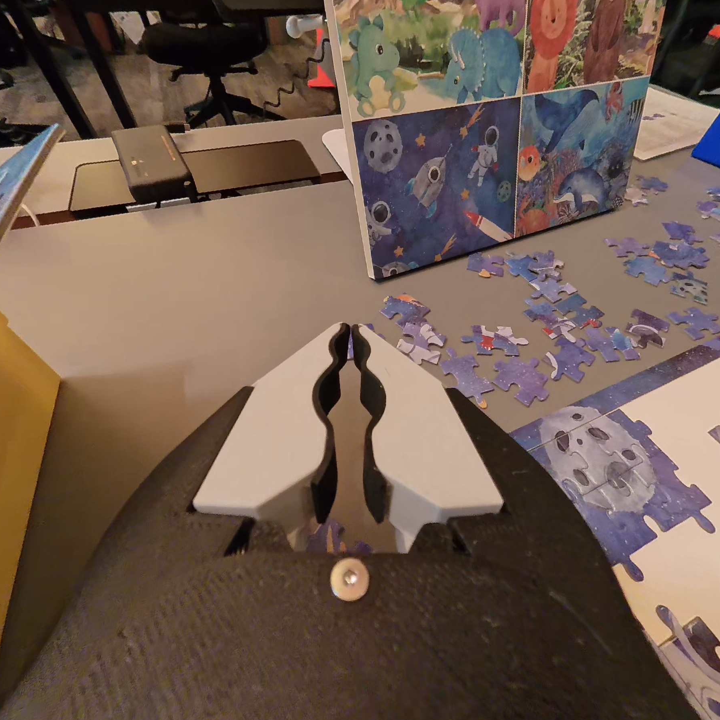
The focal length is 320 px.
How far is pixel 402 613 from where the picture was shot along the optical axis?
4.7 centimetres

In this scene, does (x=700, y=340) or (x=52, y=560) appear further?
(x=700, y=340)

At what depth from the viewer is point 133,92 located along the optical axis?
2261mm

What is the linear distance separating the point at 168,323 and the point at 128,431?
8.5 centimetres

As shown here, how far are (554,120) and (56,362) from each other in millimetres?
432

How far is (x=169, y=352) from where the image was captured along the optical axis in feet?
0.738

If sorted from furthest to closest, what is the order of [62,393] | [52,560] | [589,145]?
[589,145] > [62,393] > [52,560]

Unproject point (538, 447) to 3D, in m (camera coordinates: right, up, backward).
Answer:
(0.108, -0.054, -0.199)

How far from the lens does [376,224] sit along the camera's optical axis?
252mm

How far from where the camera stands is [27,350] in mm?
181

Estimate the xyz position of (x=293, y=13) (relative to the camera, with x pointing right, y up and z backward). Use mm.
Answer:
(-44, 226, -210)

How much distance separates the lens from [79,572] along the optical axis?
0.151 metres

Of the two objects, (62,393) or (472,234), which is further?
(472,234)

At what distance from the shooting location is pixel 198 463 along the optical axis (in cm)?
7.2

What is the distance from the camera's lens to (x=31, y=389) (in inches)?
7.05

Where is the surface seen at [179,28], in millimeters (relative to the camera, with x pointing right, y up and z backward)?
(-818, 1493, -1443)

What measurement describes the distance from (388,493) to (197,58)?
214.5 cm

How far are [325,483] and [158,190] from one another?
367 millimetres

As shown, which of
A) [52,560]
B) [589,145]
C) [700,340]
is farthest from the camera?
[589,145]

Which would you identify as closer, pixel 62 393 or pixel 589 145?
pixel 62 393

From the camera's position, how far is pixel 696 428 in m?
0.211

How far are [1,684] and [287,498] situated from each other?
0.584ft

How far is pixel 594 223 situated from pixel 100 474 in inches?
18.47
